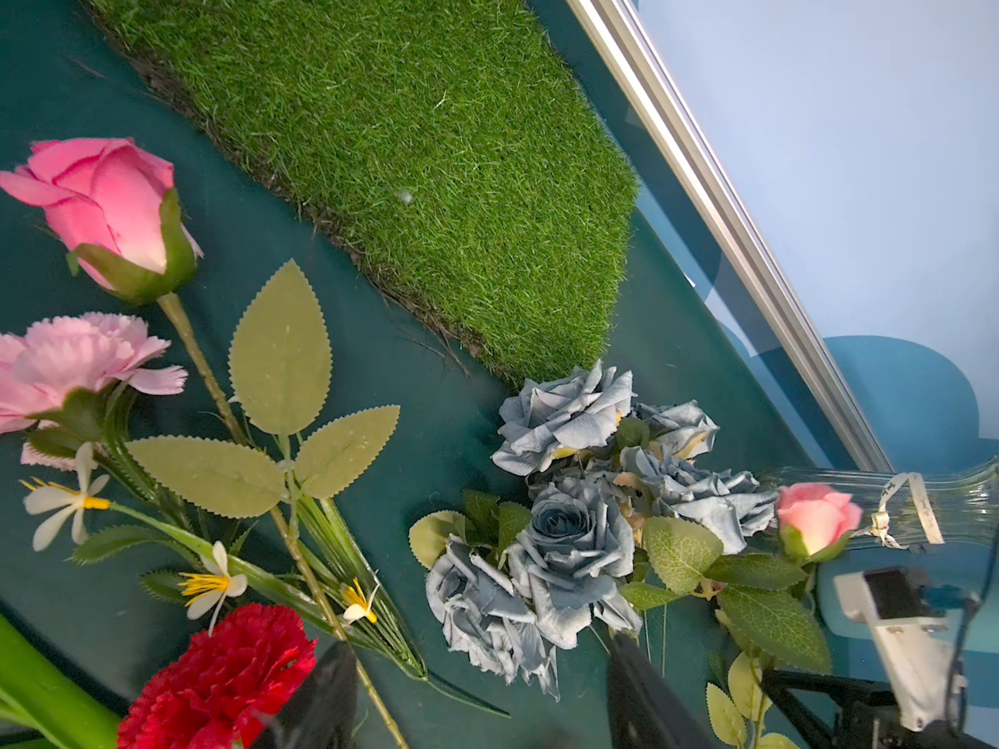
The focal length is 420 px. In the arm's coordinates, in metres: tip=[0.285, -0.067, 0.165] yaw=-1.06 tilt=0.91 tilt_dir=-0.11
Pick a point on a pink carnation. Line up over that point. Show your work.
Pink carnation: pixel (19, 376)
Going straight down, the gripper lands at: (314, 572)
Offset right in the picture: about -0.104 m
Offset up in the picture: about 0.066 m
Picture right, in the arm's axes = (cos(yaw), sin(yaw)) = (cos(-1.06), sin(-1.06)) = (0.489, -0.872)
Picture up, in the arm's axes = (-sin(yaw), cos(yaw)) = (0.872, 0.489)
Move = offset right * picture right + offset up * picture up = -0.104 * (0.489, -0.872) + 0.066 * (0.872, 0.489) = (0.007, 0.123) m
Target = tip + move = (0.285, -0.067) + (0.007, 0.123) = (0.292, 0.056) m
Length of the move = sqrt(0.007^2 + 0.123^2) = 0.123 m
Lined up to begin with (within 0.02 m)? 0.123 >= 0.02, so no
